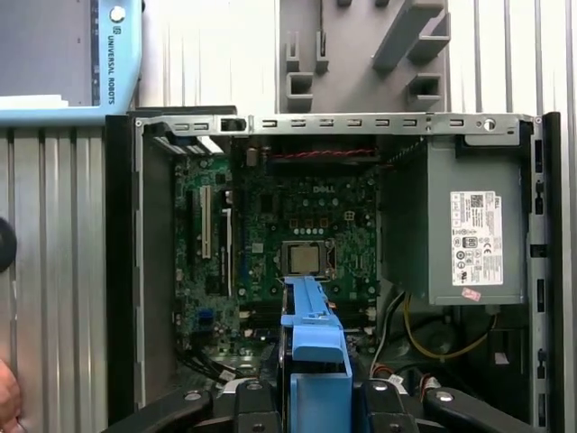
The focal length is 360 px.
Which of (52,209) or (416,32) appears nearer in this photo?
(416,32)

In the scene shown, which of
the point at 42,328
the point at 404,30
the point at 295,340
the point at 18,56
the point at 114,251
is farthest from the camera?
the point at 42,328

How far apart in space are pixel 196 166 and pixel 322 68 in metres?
0.193

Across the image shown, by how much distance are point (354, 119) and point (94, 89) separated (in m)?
0.318

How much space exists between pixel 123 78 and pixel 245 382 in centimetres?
40.6

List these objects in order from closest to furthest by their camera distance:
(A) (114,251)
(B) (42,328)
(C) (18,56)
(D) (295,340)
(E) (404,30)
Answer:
(D) (295,340) → (A) (114,251) → (E) (404,30) → (C) (18,56) → (B) (42,328)

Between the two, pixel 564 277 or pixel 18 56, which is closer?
pixel 564 277

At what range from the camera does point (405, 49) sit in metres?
0.394

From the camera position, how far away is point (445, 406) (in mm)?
104

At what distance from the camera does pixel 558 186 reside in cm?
27.8

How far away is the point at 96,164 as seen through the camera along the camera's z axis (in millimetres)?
447

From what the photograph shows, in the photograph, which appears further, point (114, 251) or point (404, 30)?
point (404, 30)

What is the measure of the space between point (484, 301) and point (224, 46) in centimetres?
40.6

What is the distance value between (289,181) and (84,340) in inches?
12.92

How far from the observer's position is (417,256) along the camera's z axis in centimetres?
31.7

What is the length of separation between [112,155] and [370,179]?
0.283m

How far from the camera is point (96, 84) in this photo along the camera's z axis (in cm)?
41.3

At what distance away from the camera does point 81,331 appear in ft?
1.472

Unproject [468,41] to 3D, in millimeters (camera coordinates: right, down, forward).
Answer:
(231, -231, 451)

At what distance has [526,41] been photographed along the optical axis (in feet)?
1.481

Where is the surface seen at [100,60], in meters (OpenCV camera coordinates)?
(-0.216, -0.186, 0.409)

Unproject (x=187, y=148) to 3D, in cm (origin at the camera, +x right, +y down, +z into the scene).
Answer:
(-10.7, -7.9, 38.5)

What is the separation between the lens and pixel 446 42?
41.2 centimetres
